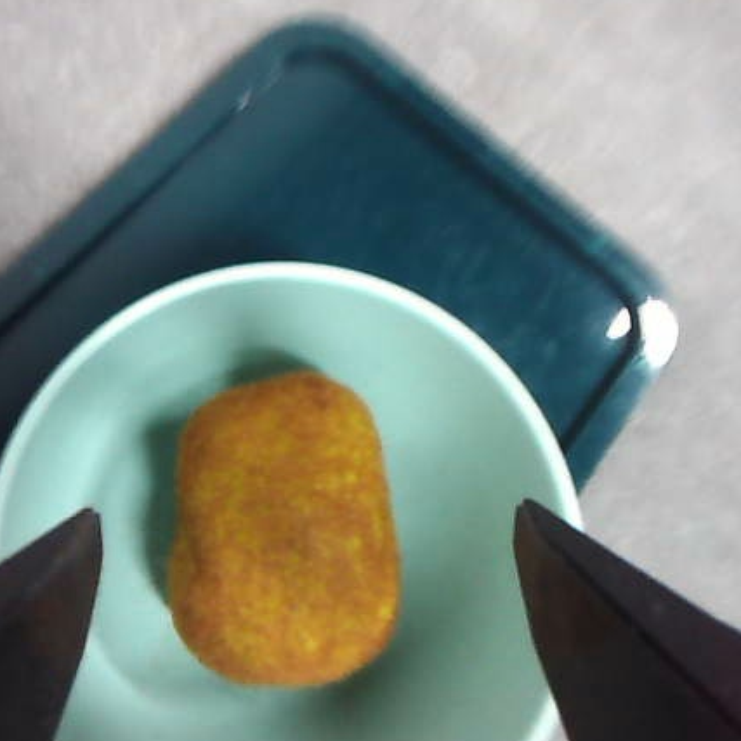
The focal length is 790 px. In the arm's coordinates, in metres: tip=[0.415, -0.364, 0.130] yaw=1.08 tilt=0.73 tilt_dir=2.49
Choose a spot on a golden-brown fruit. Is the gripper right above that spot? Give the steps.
Golden-brown fruit: at (285, 552)
Spot straight below the gripper: (286, 555)
Offset right in the picture ≈ 0.000 m
Offset up in the picture ≈ 0.001 m
Picture right, in the arm's axes = (cos(yaw), sin(yaw)) = (cos(1.08), sin(1.08)) = (0.471, 0.882)
Picture up, in the arm's axes = (-sin(yaw), cos(yaw)) = (-0.882, 0.471)
Move = offset right * picture right + offset up * picture up = 0.000 * (0.471, 0.882) + 0.001 * (-0.882, 0.471) = (-0.001, 0.000) m
New position = tip + move = (0.415, -0.364) + (-0.001, 0.000) = (0.414, -0.364) m
Length of the move = sqrt((-0.001)^2 + 0.000^2) = 0.001 m
Lined up (within 0.02 m)? 0.001 < 0.02, so yes
